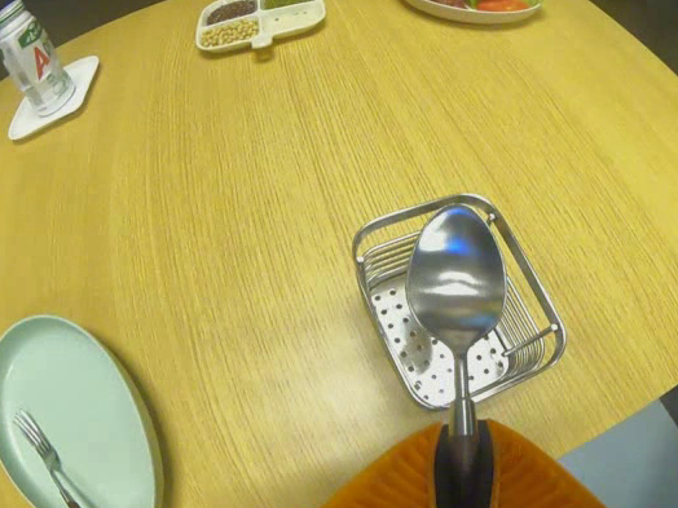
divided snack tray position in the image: (x=260, y=17)
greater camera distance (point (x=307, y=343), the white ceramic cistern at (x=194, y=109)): White ceramic cistern not found.
